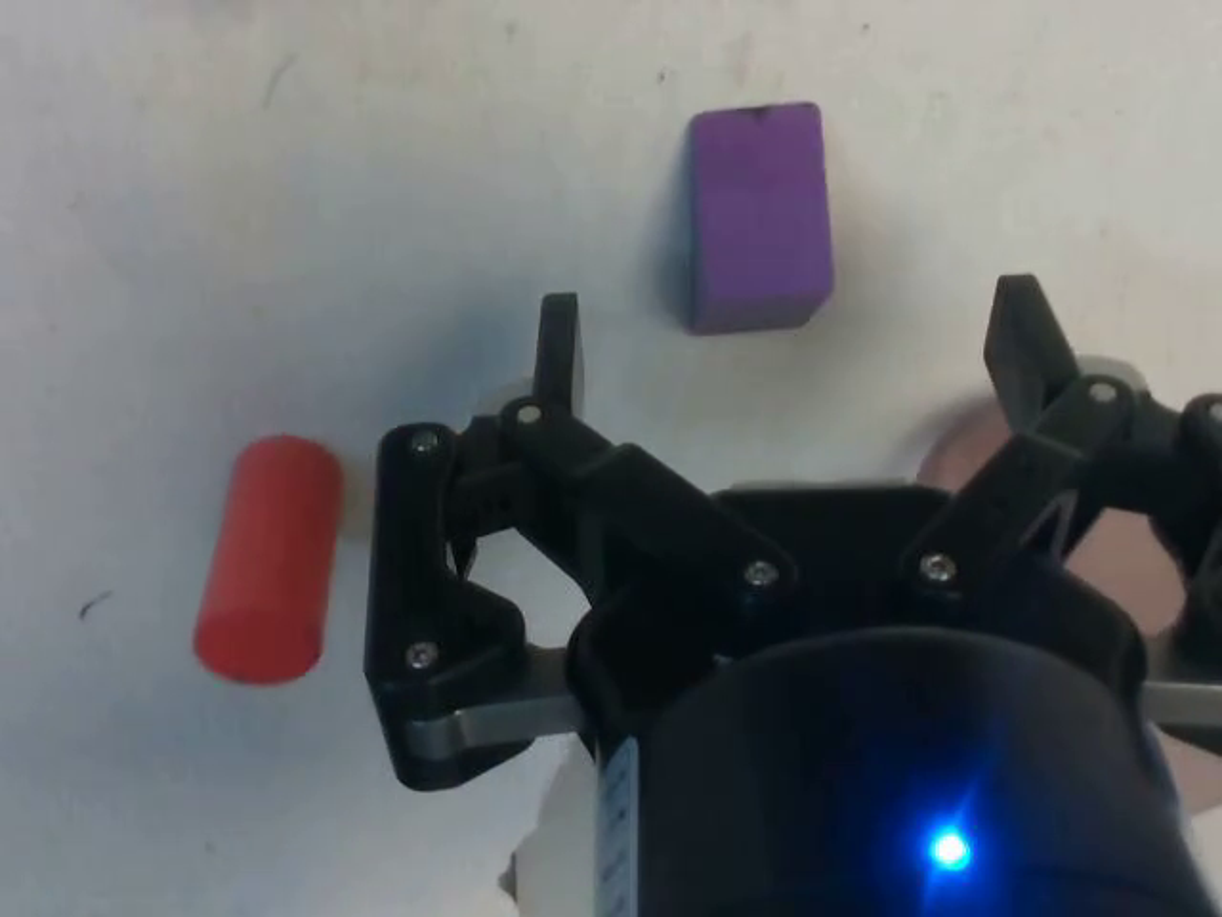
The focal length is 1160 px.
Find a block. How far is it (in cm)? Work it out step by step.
Position in the image: (757, 157)
Edge pixels: (749, 110), (763, 329)
Size in the image = √((763 − 749)² + (329 − 110)²) = 219 px
True size ≈ 5.2 cm
Depth = focal length × true size ÷ size in the image = 1160 × 5.2 ÷ 219 = 27.5 cm
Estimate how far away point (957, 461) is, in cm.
32.0
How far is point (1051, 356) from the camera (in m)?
0.188
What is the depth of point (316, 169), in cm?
25.9
